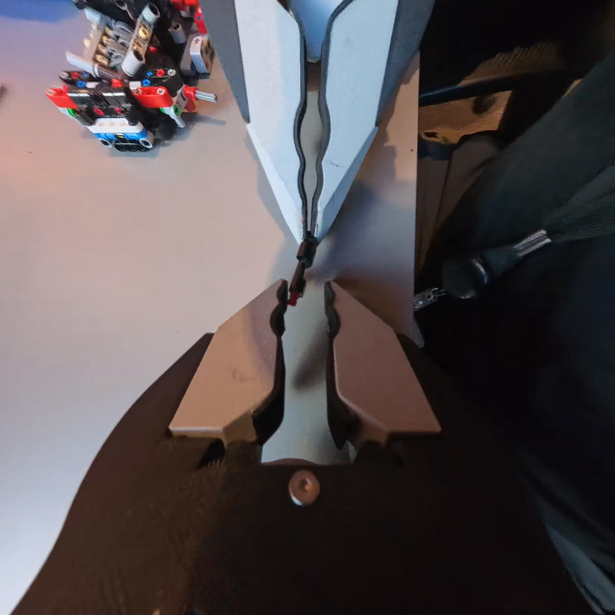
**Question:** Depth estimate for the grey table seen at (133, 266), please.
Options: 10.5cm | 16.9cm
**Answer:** 16.9cm

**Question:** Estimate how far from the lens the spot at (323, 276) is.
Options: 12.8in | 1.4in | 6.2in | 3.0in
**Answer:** 6.2in

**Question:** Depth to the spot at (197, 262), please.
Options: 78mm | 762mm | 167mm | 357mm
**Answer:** 167mm

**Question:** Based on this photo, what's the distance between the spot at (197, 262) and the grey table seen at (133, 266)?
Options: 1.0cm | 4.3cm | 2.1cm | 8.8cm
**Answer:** 4.3cm

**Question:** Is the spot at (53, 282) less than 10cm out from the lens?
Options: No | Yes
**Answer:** No

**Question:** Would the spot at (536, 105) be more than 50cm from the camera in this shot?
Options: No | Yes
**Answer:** No

